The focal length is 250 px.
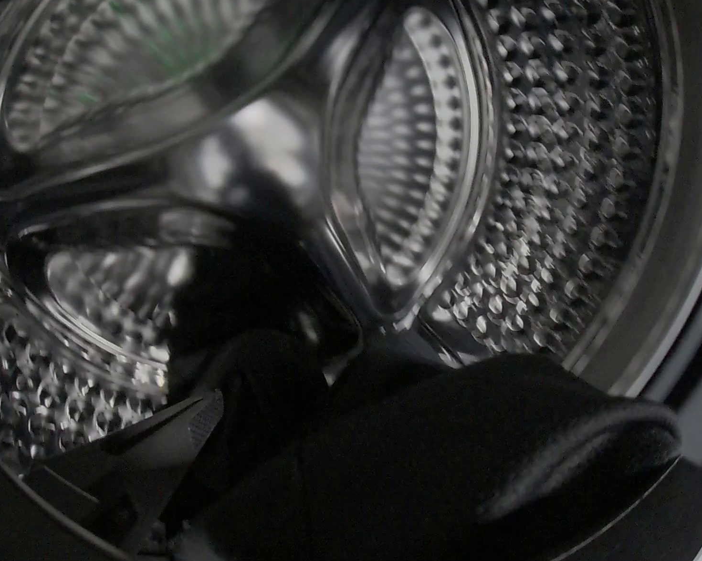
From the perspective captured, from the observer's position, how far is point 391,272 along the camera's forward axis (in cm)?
28.5

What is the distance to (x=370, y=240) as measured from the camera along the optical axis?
228 mm

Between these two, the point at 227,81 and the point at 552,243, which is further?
the point at 552,243

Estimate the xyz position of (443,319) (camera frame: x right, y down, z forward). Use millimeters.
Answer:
(116, 49, 301)

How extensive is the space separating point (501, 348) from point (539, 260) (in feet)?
0.322

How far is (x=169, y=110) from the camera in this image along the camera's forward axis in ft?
0.344

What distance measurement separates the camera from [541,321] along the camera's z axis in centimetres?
21.0

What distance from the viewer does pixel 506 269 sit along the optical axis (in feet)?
0.814

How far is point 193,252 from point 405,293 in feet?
0.783

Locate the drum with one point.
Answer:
(562, 142)

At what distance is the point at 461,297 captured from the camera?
28.8 cm

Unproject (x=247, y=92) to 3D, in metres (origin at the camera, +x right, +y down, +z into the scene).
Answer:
(-0.059, -0.110, 0.114)

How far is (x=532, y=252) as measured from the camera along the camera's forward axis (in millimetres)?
224

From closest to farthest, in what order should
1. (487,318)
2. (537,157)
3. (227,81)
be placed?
1. (227,81)
2. (537,157)
3. (487,318)

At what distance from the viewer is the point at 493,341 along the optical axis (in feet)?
0.819

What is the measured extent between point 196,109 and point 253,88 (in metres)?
0.036

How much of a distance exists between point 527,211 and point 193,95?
304 millimetres

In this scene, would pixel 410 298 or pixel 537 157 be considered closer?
pixel 537 157
